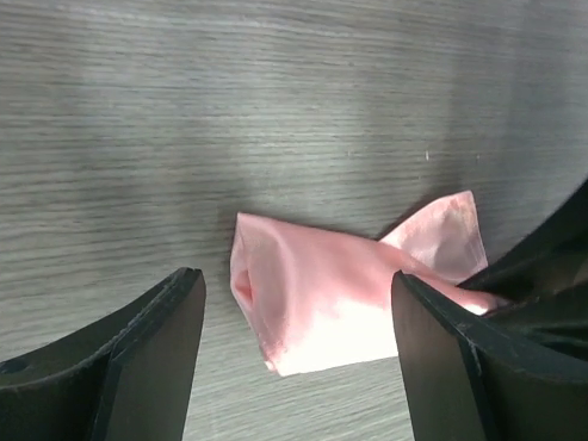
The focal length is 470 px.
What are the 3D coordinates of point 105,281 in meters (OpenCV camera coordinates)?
(-0.068, 0.022, 0.170)

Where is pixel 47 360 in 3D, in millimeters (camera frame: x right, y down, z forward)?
(-41, 23, 78)

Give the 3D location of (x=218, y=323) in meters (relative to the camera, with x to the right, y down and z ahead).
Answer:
(-0.031, 0.043, 0.194)

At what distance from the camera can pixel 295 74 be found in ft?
0.599

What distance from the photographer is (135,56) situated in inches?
6.16

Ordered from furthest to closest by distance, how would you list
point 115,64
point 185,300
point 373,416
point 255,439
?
1. point 373,416
2. point 255,439
3. point 115,64
4. point 185,300

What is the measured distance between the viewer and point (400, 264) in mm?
209

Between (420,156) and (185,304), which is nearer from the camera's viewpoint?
(185,304)

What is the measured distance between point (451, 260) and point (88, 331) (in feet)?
0.632

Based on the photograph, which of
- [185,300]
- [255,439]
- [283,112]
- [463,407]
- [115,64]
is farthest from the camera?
[255,439]

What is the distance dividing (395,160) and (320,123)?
4.3cm

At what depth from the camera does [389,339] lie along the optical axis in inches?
7.66

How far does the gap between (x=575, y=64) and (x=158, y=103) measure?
0.227 meters

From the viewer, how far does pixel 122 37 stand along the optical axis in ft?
0.503

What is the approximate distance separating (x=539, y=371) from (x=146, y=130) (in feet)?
0.460

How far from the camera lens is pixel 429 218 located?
228mm

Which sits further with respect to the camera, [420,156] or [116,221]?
[420,156]

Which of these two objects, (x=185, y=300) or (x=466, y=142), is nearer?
(x=185, y=300)

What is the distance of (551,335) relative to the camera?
0.646 ft

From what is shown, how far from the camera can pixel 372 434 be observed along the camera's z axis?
253 mm

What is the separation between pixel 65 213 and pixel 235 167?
0.062 meters

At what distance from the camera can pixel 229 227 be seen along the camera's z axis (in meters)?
0.186

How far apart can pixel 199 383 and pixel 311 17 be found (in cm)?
15.5
